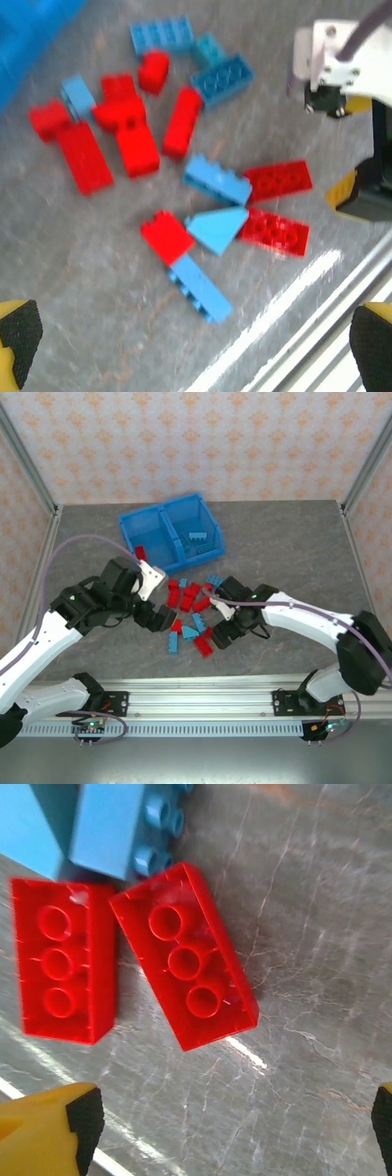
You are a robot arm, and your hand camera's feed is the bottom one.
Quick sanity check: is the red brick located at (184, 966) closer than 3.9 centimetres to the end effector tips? No
